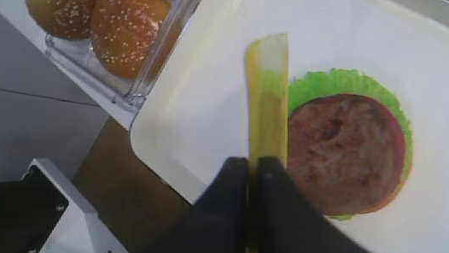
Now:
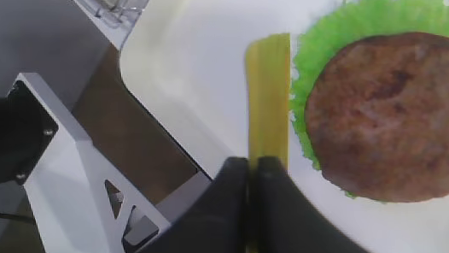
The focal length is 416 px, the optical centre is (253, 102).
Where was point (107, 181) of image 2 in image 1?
[110, 252]
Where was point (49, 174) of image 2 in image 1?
[59, 247]
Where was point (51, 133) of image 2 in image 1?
[62, 209]
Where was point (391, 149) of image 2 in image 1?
[336, 175]
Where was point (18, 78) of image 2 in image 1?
[32, 163]
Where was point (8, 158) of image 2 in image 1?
[25, 234]
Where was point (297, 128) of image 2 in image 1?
hidden
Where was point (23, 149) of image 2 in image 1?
[38, 224]
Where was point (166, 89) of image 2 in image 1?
[166, 155]
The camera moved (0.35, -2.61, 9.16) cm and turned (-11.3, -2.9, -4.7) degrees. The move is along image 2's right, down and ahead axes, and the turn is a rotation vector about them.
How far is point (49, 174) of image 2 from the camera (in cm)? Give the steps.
In image 1: (59, 247)
Lens distortion: small
Corrected for the turn = (59, 247) rotated by (11.3, 2.9, 4.7) degrees = (85, 144)
Disparity in x = 85 - 49 = 36 px
Pixels from centre = 85 - 253 = -168 px
Depth = (focal length * move right - pixels from centre * move ahead) / disparity = (416 * 0.35 - (-168) * 9.16) / 36 = (145.6 - (-1538.88)) / 36 = 1684.48 / 36 = 46.8 cm
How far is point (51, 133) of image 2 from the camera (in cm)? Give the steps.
In image 1: (62, 209)
Lens distortion: small
Corrected for the turn = (62, 209) rotated by (11.3, 2.9, 4.7) degrees = (87, 109)
Disparity in x = 87 - 51 = 36 px
Pixels from centre = 87 - 253 = -166 px
Depth = (focal length * move right - pixels from centre * move ahead) / disparity = (416 * 0.35 - (-166) * 9.16) / 36 = (145.6 - (-1520.56)) / 36 = 1666.16 / 36 = 46.3 cm
